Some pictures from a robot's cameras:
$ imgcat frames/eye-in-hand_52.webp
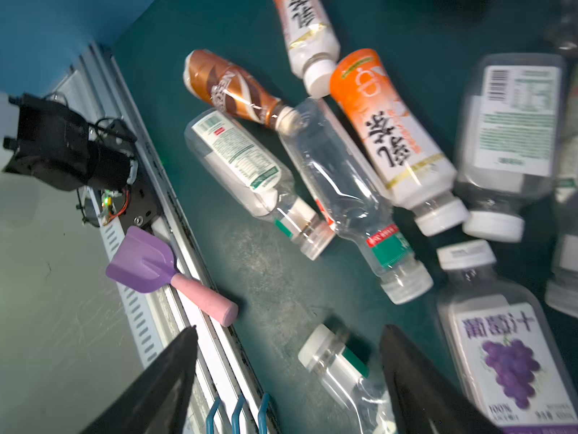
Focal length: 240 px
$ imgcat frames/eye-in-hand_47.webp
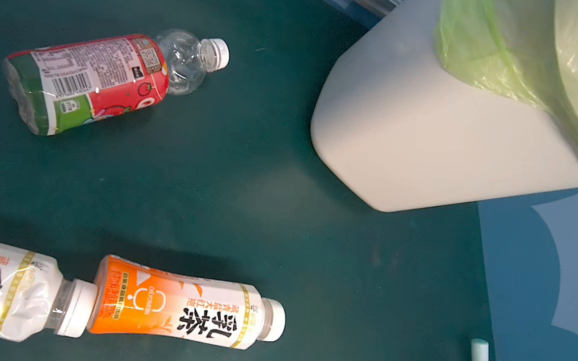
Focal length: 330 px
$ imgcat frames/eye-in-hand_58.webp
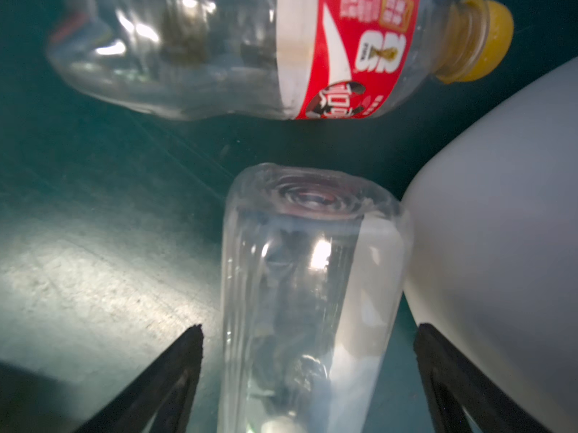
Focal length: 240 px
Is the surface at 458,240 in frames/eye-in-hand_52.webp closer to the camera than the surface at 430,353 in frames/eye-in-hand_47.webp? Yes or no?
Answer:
yes
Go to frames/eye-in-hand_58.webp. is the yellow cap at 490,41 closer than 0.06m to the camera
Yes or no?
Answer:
no
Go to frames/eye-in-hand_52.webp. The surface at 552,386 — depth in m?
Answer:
roughly 0.184m
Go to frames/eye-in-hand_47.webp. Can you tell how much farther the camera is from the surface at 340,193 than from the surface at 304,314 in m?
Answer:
roughly 0.083m
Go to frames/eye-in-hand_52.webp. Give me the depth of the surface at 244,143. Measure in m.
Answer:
roughly 0.269m
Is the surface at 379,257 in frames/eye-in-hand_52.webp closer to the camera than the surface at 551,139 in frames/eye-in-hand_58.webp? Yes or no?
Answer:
no
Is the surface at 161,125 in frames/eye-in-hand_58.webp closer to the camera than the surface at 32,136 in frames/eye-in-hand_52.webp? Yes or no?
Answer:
yes
